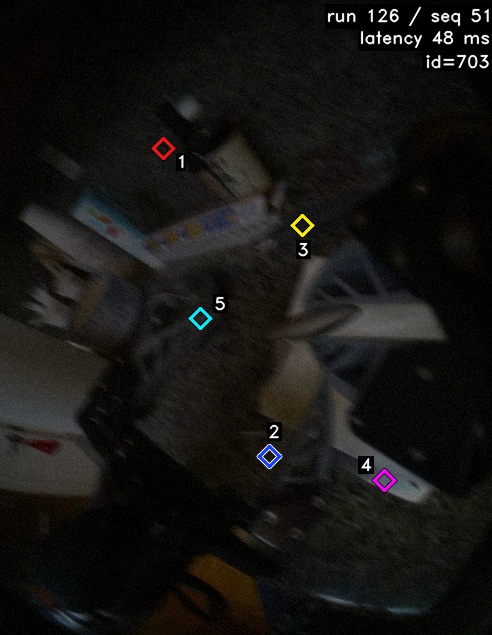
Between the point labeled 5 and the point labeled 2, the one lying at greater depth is the point labeled 2.
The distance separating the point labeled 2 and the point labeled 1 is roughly 566 mm.
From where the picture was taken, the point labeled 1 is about 446 mm away.
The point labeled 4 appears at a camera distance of 170 mm.
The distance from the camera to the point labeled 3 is 263 mm.
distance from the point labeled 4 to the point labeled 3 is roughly 256 mm
